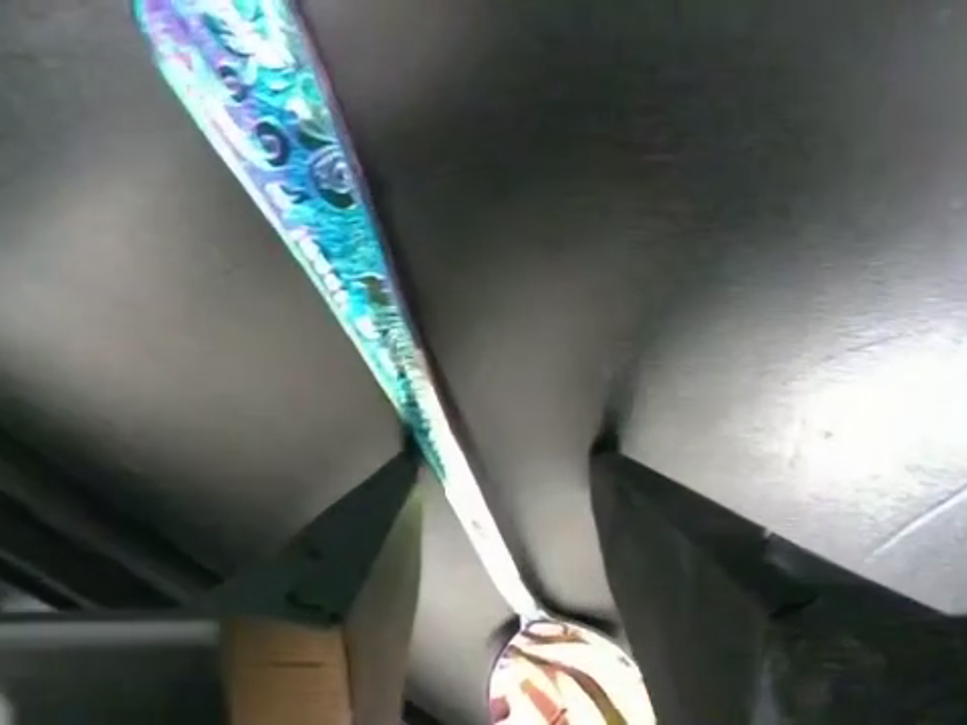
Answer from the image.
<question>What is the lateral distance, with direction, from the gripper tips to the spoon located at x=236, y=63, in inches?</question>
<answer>left 1.4</answer>
